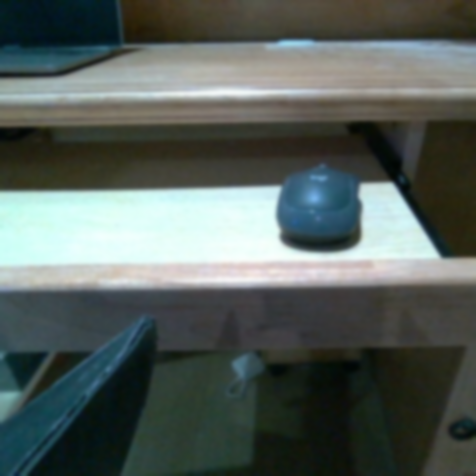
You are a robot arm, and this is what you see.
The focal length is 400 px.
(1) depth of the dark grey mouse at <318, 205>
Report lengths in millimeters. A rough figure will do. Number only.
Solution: 253
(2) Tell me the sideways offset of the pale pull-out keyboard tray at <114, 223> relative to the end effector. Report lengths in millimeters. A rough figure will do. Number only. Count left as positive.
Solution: +137
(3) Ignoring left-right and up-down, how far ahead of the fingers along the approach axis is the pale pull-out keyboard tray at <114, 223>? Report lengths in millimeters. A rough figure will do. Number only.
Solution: 192
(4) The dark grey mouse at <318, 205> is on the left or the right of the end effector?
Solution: right
